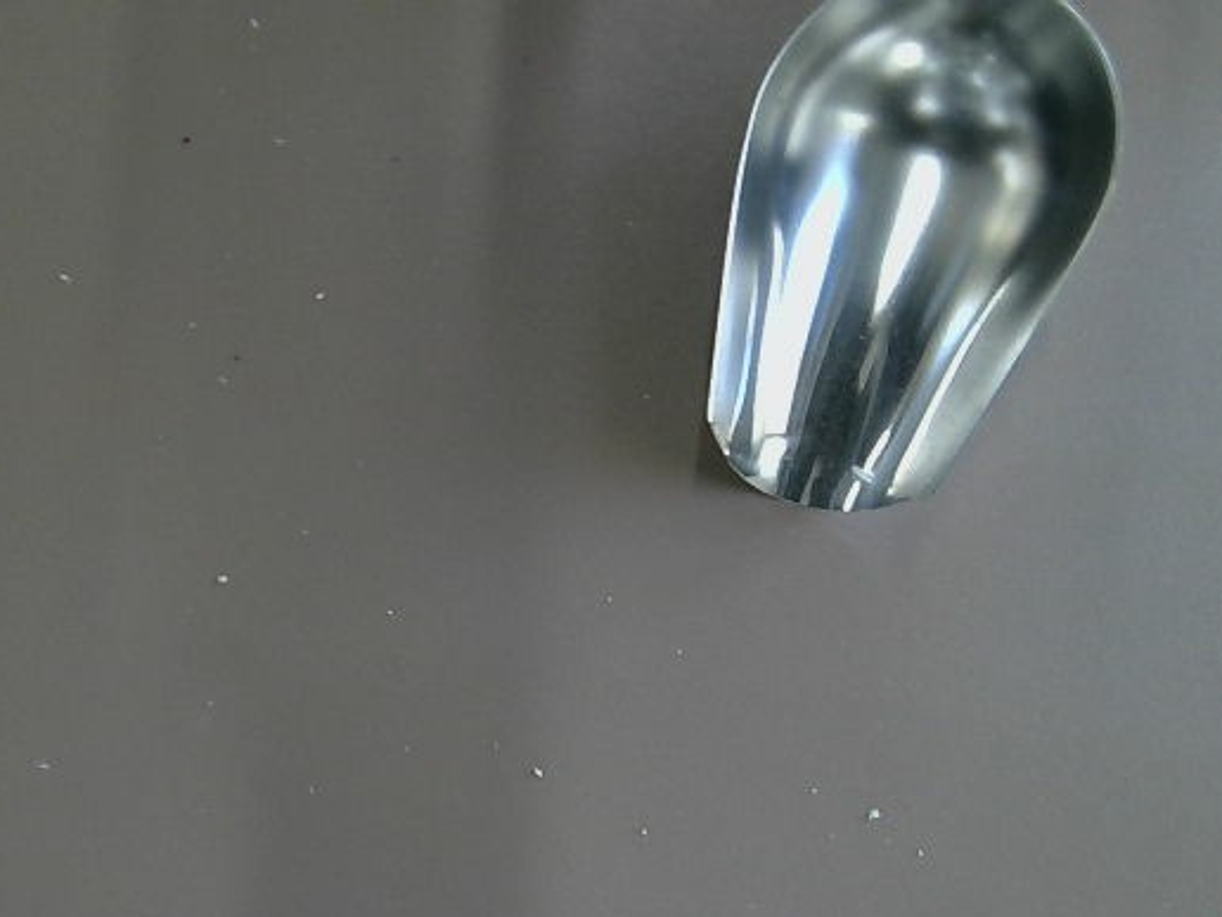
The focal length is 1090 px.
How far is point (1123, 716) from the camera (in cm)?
32.6
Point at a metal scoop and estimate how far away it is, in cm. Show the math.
Location: (929, 159)
Edge pixels: (732, 227), (1063, 270)
Size in pixels = √((1063 − 732)² + (270 − 227)²) = 334 px
Actual size ≈ 9.0 cm
Depth = focal length × actual size ÷ size in pixels = 1090 × 9.0 ÷ 334 = 29.4 cm
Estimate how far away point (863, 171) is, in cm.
31.2
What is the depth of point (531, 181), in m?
0.34
